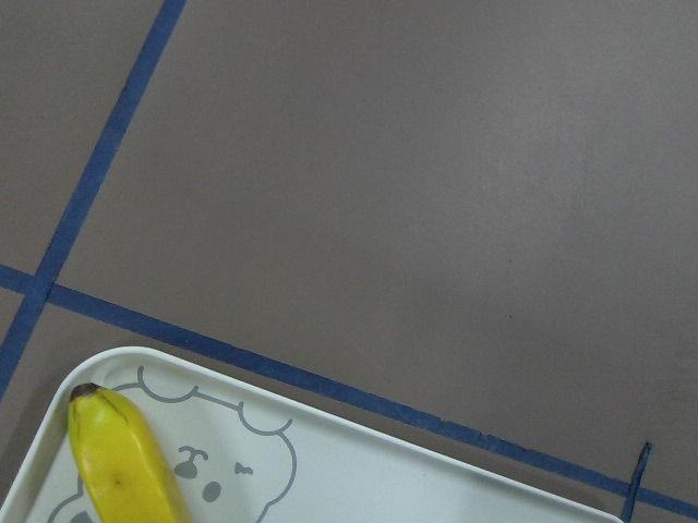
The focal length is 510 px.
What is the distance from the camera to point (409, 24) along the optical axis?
0.316m

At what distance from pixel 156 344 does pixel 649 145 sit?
36.6 centimetres

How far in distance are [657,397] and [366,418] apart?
0.227 meters

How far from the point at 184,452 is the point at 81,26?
22.5 cm

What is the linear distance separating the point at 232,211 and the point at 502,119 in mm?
187

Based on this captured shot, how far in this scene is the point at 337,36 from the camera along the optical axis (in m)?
0.301

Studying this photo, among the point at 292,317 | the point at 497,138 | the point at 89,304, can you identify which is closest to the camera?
the point at 89,304

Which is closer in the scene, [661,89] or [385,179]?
[385,179]

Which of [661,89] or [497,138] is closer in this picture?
[497,138]

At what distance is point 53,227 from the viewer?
0.250 meters

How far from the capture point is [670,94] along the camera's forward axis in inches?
15.14

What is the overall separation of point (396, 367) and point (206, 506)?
128mm

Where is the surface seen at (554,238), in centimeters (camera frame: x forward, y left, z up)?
(34.6, -14.0, 1.8)

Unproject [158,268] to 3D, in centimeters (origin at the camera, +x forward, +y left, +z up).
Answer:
(26.5, 10.0, -0.2)

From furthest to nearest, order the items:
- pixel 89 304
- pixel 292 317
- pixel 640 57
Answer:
pixel 640 57 → pixel 292 317 → pixel 89 304

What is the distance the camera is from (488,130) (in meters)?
0.332

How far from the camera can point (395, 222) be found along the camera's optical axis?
1.013 feet

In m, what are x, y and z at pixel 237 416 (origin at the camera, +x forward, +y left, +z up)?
(0.273, 0.061, -0.082)

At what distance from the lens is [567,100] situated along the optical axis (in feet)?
1.159

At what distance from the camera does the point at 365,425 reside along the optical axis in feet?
0.978

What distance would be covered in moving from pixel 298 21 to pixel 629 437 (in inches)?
14.05

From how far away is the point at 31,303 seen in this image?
0.807 ft

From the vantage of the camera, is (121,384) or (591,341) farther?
(591,341)
